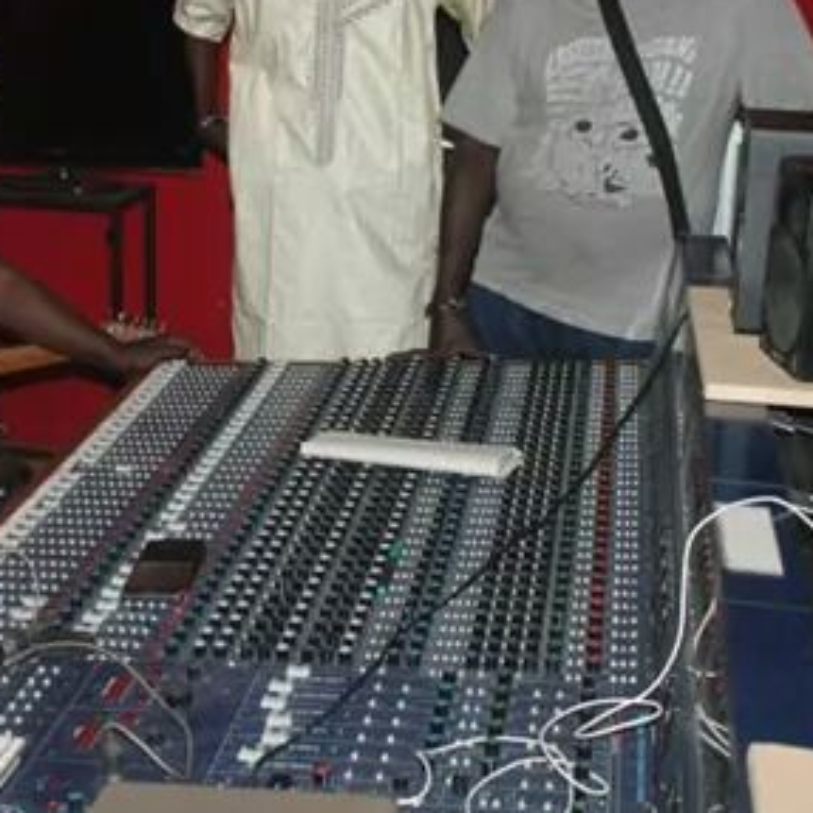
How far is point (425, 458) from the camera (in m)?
2.598
